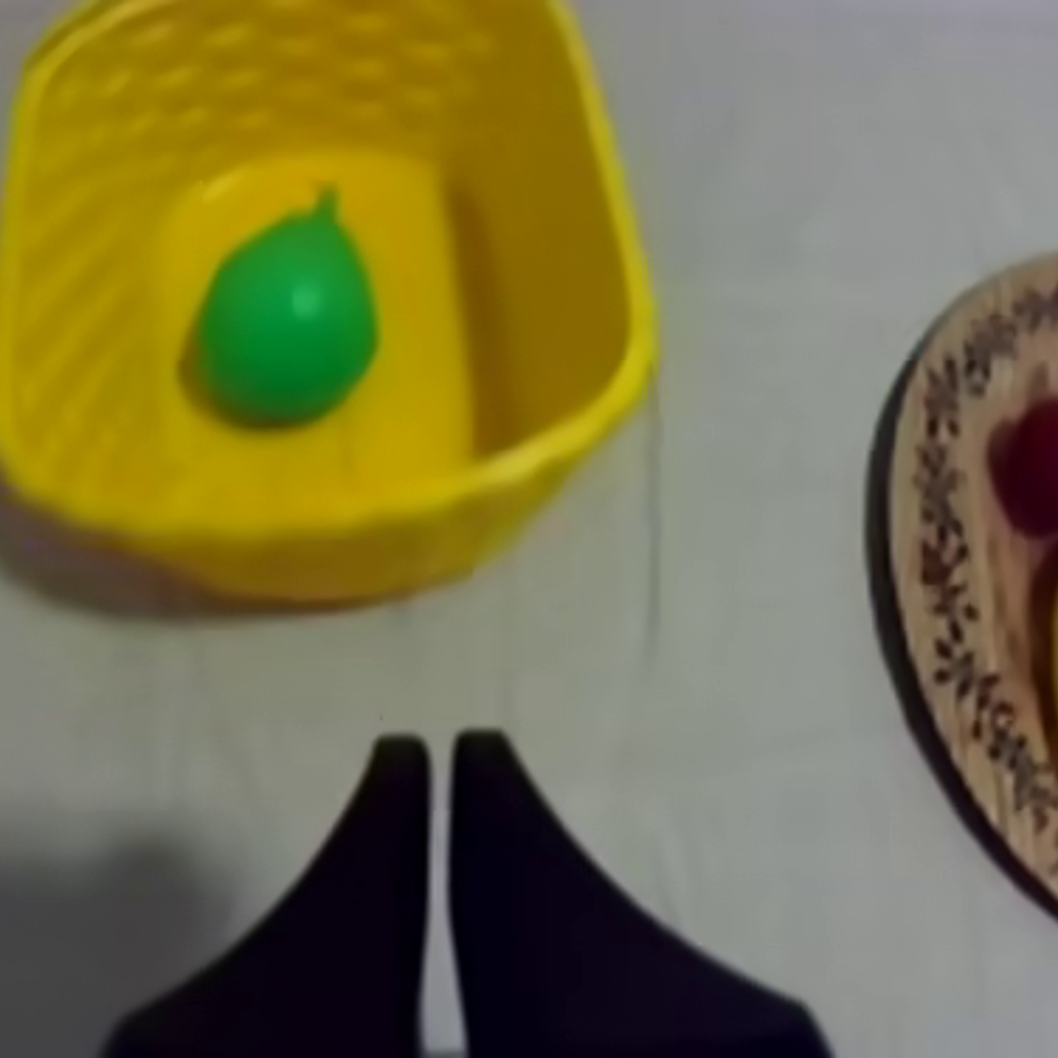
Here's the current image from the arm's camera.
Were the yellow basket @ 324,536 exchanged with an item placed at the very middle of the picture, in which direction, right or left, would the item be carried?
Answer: left
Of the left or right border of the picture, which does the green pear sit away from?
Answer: right
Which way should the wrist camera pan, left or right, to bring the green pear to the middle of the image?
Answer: left
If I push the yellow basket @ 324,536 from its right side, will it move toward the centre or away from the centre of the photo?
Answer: away from the centre
